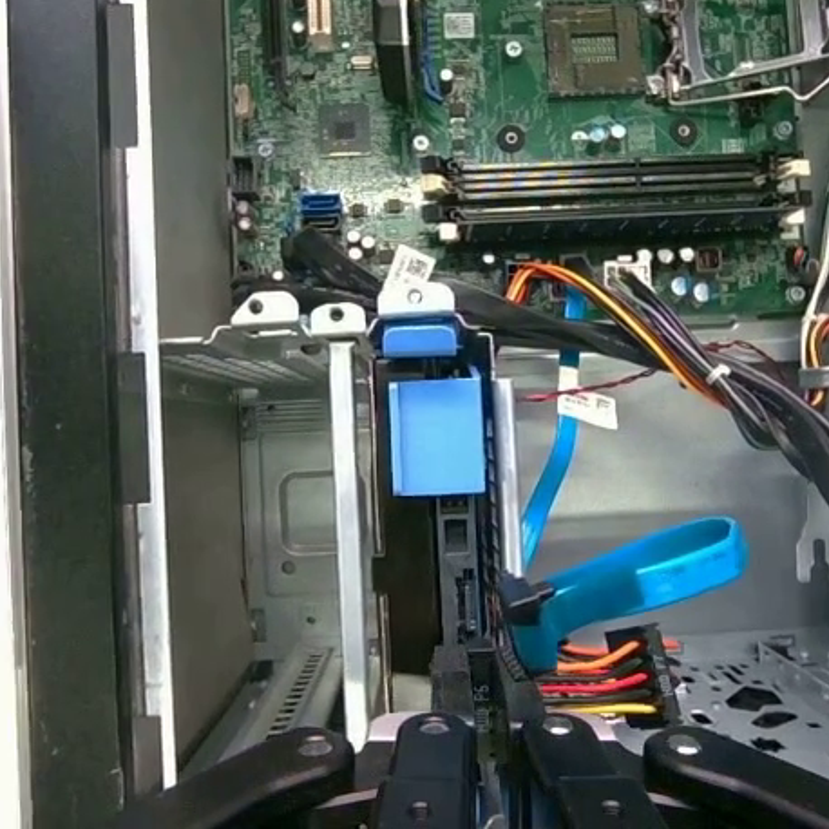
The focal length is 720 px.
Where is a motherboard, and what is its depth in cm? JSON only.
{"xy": [471, 113], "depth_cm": 30.9}
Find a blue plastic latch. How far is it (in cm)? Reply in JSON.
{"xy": [435, 413], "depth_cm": 16.2}
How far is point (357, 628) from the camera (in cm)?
16.4
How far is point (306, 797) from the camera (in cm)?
9.7
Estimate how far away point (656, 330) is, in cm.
25.1
